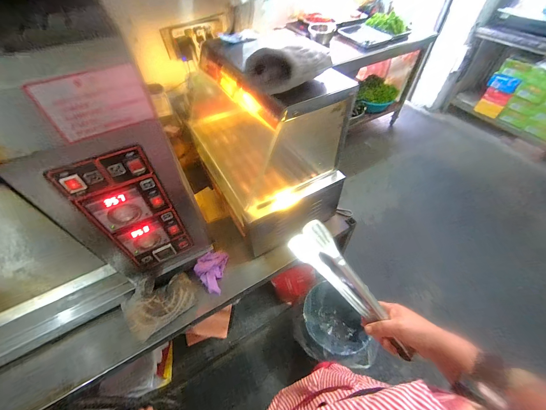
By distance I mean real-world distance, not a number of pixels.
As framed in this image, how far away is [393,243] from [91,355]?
5.484 ft

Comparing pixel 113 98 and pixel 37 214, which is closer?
pixel 113 98

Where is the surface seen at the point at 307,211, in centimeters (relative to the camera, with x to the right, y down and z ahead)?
(11.3, 2.1, 78.0)

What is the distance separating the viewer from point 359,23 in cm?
192.8

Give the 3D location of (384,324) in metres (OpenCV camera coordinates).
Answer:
(0.186, 0.201, 0.397)

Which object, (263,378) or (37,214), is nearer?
(37,214)

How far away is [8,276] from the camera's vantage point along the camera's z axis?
0.488 meters

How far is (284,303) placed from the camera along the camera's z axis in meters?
1.215

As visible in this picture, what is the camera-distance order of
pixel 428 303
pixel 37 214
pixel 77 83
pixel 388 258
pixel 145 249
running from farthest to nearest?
pixel 388 258 > pixel 428 303 > pixel 145 249 > pixel 37 214 > pixel 77 83

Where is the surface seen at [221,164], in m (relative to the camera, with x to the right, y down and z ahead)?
(-0.182, -0.144, 0.836)

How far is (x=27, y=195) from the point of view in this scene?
1.288 ft

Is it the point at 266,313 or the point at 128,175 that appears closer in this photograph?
the point at 128,175

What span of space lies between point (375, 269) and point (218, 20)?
170.0cm

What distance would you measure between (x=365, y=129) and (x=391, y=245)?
1.179 m

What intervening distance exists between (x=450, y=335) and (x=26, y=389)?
3.224 ft

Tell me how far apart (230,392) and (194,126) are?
1217mm

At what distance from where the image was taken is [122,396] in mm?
925

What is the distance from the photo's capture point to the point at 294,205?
2.475 feet

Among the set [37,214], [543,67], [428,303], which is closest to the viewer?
[37,214]

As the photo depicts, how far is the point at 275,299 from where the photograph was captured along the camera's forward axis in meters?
1.210

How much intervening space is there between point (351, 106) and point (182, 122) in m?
0.767

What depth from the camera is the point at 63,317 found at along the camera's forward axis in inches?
26.70

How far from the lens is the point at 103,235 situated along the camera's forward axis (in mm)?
524
